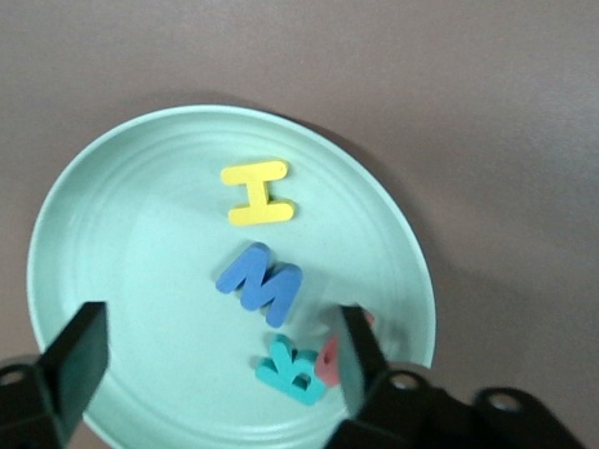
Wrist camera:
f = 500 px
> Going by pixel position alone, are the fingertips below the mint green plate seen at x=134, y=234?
Yep.
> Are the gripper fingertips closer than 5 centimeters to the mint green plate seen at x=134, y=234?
Nope.
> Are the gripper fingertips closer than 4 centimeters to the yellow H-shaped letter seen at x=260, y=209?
Nope.
